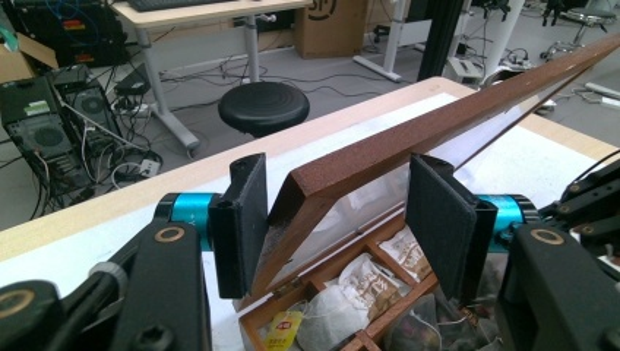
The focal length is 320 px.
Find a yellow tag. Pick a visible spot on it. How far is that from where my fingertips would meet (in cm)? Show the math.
Where the fingertips would meet: at (338, 181), depth ≈ 11.2 cm
Yellow tag: at (287, 319), depth ≈ 24.0 cm
Forward = object depth − fingertip depth = 24.0 − 11.2 = 12.8 cm
Right of the fingertips ≈ -2.7 cm
Down from the fingertips ≈ 10.7 cm
Straight-line distance = √(forward² + right² + down²) = √(12.8² + (-2.7)² + 10.7²) = 16.9 cm
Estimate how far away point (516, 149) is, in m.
0.512
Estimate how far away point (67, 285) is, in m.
0.302
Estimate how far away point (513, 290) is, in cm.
6.8
